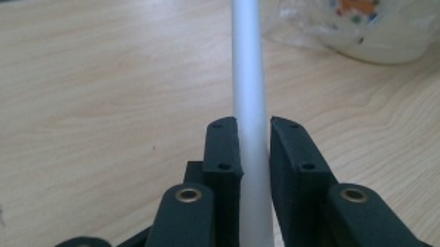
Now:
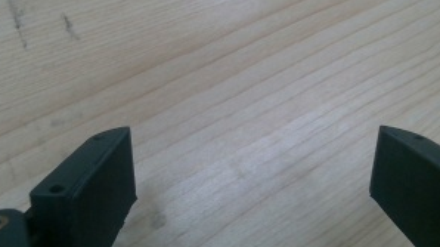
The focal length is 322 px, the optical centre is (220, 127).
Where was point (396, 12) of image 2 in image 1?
hidden
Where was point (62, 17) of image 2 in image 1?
out of view
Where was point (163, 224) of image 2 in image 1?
out of view
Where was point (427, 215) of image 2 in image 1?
on the gripper
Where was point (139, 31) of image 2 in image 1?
[54, 216]
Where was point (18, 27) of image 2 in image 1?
out of view
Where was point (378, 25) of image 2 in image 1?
hidden
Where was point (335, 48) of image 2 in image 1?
hidden
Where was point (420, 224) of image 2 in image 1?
on the gripper
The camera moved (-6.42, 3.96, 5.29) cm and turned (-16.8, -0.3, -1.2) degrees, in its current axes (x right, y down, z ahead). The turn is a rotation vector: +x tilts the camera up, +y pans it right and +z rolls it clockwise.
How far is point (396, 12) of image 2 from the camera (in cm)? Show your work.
Same point in image 1: hidden, so can't triangulate
Depth ≈ 17.1 cm
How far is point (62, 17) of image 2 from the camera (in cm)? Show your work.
Same point in image 1: out of view, so can't triangulate
Depth ≈ 15.5 cm
